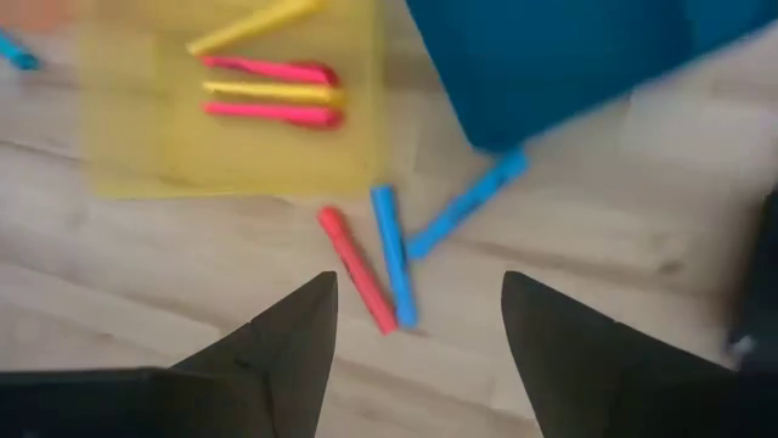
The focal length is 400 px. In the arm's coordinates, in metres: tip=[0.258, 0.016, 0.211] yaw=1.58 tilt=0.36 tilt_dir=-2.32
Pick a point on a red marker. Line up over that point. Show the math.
Red marker: pixel (331, 218)
Where the gripper would land: (469, 214)
Error right in the picture ≈ -0.118 m
Error up in the picture ≈ -0.007 m
Picture right, in the arm's axes = (cos(yaw), sin(yaw)) = (cos(1.58), sin(1.58)) = (-0.009, 1.000)
Picture up, in the arm's axes = (-sin(yaw), cos(yaw)) = (-1.000, -0.009)
Move = error right * picture right + error up * picture up = -0.118 * (-0.009, 1.000) + (-0.007) * (-1.000, -0.009) = (0.008, -0.118) m
Goal = tip + move = (0.258, 0.016) + (0.008, -0.118) = (0.266, -0.102) m
Length of the move = sqrt(0.008^2 + (-0.118)^2) = 0.118 m
Already lined up (within 0.02 m)? 0.118 >= 0.02, so no
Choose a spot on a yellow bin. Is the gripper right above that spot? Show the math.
Yellow bin: pixel (165, 151)
Where the gripper would land: (469, 214)
Error right in the picture ≈ -0.299 m
Error up in the picture ≈ 0.054 m
Picture right, in the arm's axes = (cos(yaw), sin(yaw)) = (cos(1.58), sin(1.58)) = (-0.009, 1.000)
Picture up, in the arm's axes = (-sin(yaw), cos(yaw)) = (-1.000, -0.009)
Move = error right * picture right + error up * picture up = -0.299 * (-0.009, 1.000) + 0.054 * (-1.000, -0.009) = (-0.051, -0.299) m
Goal = tip + move = (0.258, 0.016) + (-0.051, -0.299) = (0.207, -0.283) m
Length of the move = sqrt((-0.051)^2 + (-0.299)^2) = 0.303 m
Lined up (within 0.02 m)? 0.303 >= 0.02, so no
